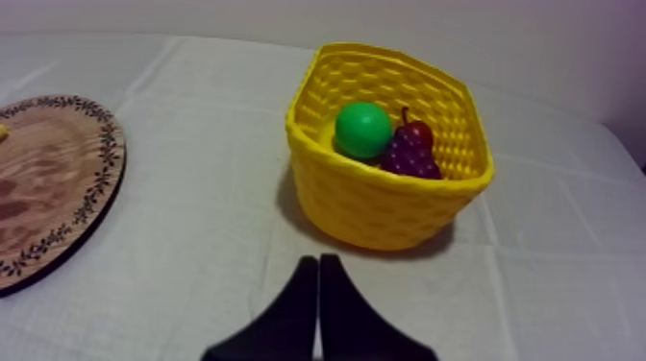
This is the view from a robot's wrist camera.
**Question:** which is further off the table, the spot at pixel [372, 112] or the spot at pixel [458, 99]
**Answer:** The spot at pixel [458, 99].

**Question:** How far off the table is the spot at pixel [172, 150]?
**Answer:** Approx. 0 millimeters.

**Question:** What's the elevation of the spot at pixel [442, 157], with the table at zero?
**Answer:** Approx. 35 millimeters.

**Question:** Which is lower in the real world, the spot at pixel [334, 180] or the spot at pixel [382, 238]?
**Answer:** The spot at pixel [382, 238].

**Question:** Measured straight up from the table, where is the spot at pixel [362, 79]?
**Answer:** Approx. 65 millimeters.

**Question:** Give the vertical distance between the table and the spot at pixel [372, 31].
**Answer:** Approx. 50 millimeters.

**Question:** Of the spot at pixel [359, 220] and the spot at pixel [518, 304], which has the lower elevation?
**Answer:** The spot at pixel [518, 304].

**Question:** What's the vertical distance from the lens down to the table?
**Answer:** Approx. 274 millimeters.

